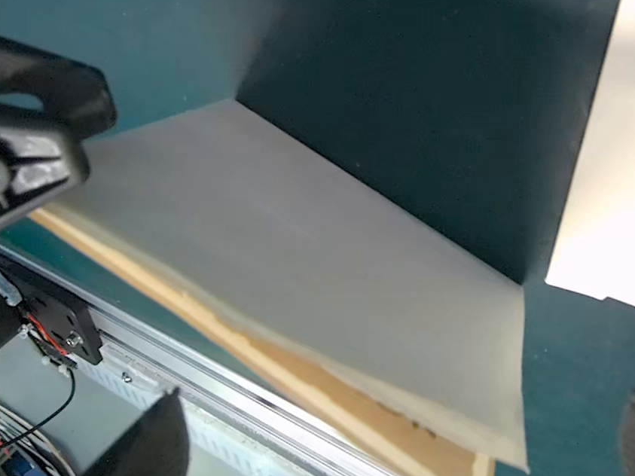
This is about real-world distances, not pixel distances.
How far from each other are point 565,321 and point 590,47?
3.78 inches

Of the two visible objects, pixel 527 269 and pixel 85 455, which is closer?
pixel 527 269

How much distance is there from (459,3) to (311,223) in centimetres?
7.7

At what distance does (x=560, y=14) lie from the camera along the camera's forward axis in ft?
0.386

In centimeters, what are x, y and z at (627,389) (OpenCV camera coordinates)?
(11.2, 5.0, 18.0)

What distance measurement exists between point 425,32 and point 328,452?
27.5cm

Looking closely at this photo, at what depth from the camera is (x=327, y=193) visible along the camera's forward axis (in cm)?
18.0

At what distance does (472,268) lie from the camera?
17.8cm

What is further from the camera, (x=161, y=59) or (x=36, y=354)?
(x=36, y=354)

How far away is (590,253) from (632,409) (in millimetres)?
80

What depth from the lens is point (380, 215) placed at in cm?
18.3

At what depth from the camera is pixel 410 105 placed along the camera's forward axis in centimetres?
16.0

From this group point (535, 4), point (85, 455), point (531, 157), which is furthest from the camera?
point (85, 455)

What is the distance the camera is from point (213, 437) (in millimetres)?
444

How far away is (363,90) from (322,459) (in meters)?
0.261

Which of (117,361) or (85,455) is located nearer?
(117,361)

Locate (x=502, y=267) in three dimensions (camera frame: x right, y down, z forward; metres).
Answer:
(0.067, 0.009, 0.179)

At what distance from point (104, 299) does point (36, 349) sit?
21.4cm

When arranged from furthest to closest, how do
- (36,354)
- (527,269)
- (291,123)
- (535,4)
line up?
(36,354) > (291,123) > (527,269) > (535,4)

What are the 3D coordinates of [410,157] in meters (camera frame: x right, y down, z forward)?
(0.033, -0.027, 0.173)

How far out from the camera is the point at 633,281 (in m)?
0.151

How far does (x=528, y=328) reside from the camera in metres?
0.189

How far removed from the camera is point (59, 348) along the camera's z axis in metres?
0.506
